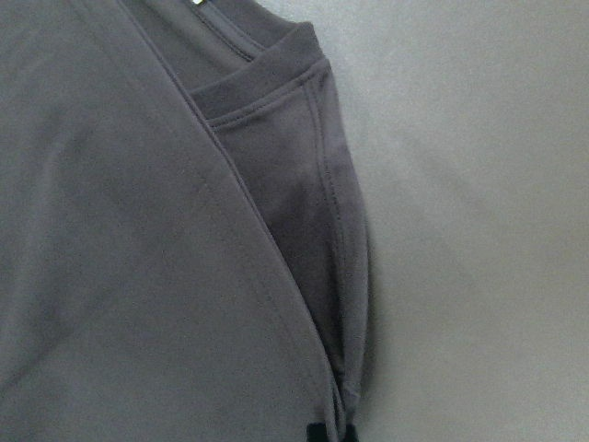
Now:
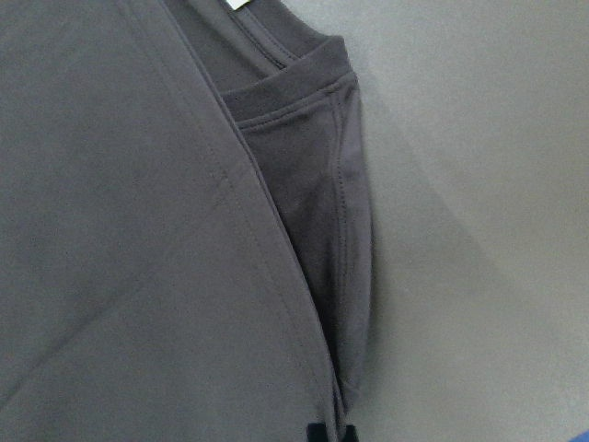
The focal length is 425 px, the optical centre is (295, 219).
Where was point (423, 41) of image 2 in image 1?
[457, 97]
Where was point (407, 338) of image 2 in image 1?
[450, 418]
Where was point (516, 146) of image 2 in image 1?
[562, 208]
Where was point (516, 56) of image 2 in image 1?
[557, 112]
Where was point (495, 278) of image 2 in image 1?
[545, 351]
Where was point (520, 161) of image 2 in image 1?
[566, 224]
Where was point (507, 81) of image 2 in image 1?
[548, 138]
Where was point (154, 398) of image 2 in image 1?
out of view
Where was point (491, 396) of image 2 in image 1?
out of view
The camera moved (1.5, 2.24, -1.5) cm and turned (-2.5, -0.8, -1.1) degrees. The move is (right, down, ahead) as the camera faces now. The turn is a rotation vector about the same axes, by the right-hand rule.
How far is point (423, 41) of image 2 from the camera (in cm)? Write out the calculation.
In image 1: (457, 97)
Lens distortion: small
Without the rotation = (457, 97) rotated by (2.5, 0.8, 1.1) degrees = (469, 79)
Shift in x = 469 - 423 = 46 px
Pixels from centre = 469 - 295 = 174 px
Depth = (focal length · move right - pixels from centre · move ahead) / shift = (425 · 1.5 - 174 · (-1.5)) / 46 = (637.5 - (-261)) / 46 = 898.5 / 46 = 19.5 cm
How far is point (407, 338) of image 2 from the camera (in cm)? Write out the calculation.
In image 1: (450, 418)
Lens distortion: small
Without the rotation = (450, 418) rotated by (2.5, 0.8, 1.1) degrees = (450, 400)
Shift in y = 400 - 338 = 62 px
Pixels from centre = 400 - 219 = 181 px
Depth = (focal length · move down - pixels from centre · move ahead) / shift = (425 · 2.24 - 181 · (-1.5)) / 62 = (952 - (-271.5)) / 62 = 1223.5 / 62 = 19.7 cm
